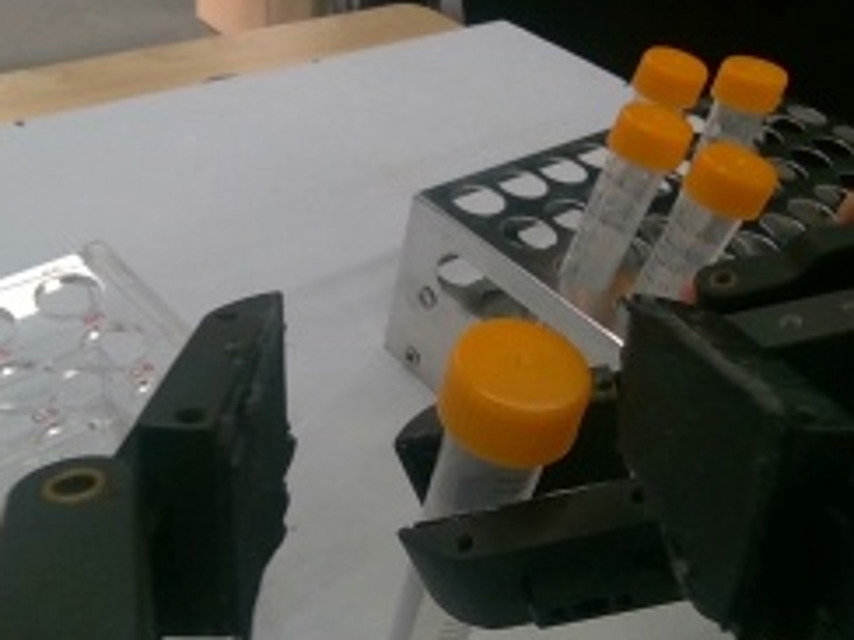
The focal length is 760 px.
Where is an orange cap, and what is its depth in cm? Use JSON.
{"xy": [516, 386], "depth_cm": 10.7}
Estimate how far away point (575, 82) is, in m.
0.547
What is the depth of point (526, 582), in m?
0.117
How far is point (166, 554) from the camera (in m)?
0.079
